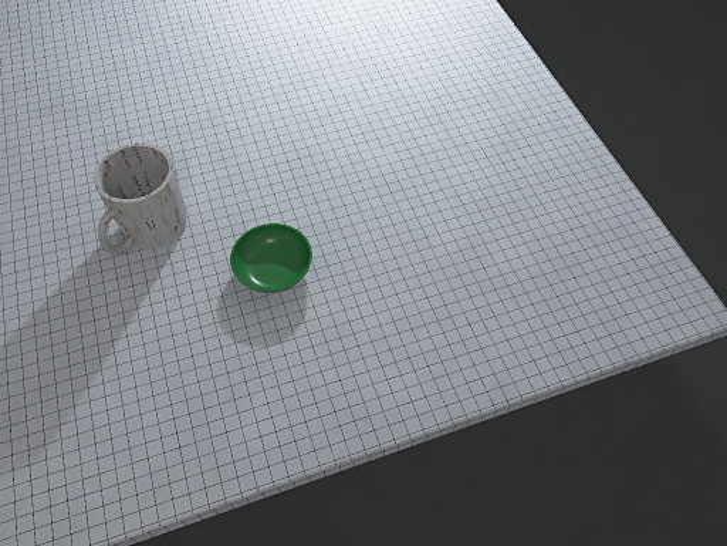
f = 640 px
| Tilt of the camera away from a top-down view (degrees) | 32 |
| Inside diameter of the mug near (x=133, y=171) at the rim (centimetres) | 7.9 |
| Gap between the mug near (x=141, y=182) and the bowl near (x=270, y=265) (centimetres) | 7.5 |
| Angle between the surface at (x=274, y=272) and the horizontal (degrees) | 0 |
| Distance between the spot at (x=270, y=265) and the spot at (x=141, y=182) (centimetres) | 19.3 |
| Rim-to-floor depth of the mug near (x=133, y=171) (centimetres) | 9.7 |
